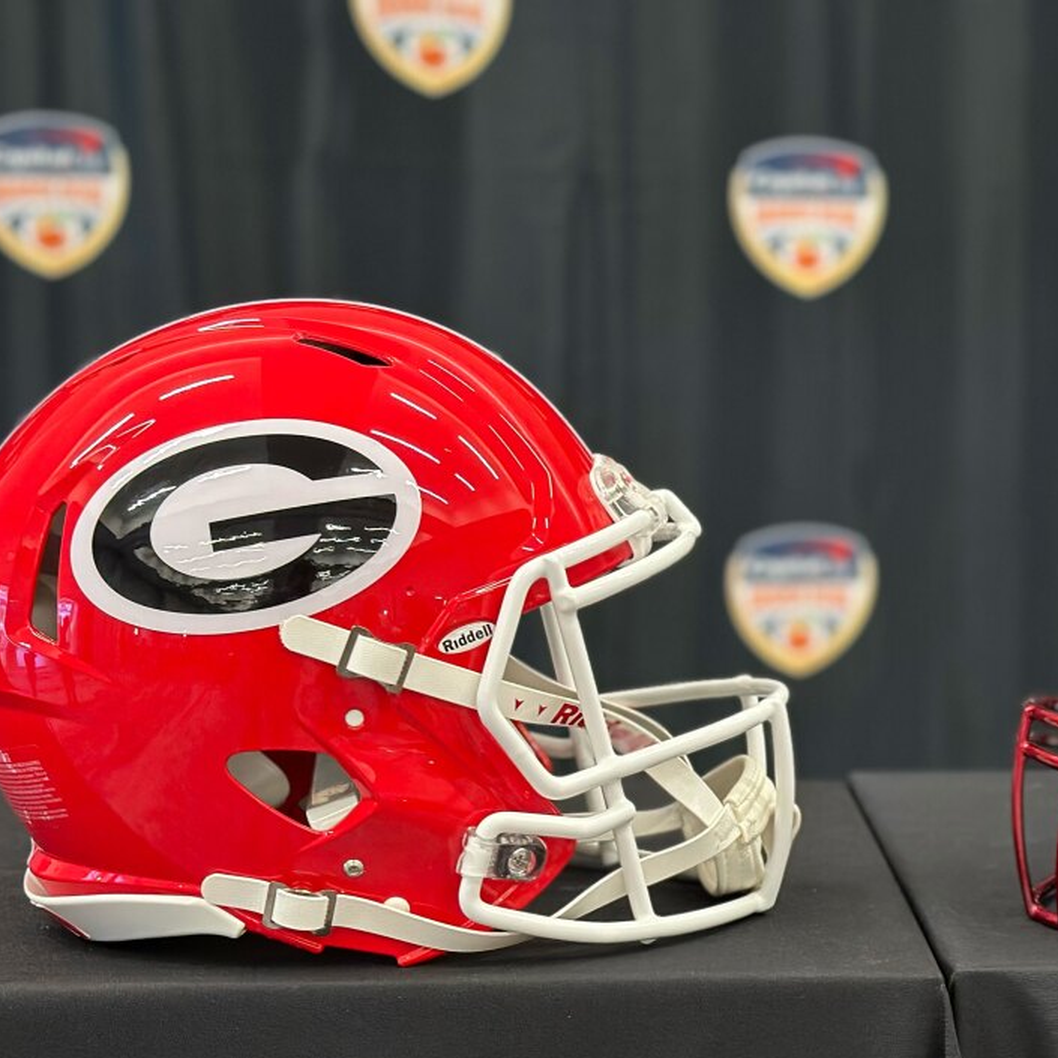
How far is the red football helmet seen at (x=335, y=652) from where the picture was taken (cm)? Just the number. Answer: 93.5
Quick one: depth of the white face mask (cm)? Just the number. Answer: 96.1
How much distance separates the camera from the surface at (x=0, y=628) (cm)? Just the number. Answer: 94.4
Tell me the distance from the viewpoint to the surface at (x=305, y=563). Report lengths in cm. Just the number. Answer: 93.7
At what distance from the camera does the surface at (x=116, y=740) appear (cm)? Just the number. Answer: 94.0
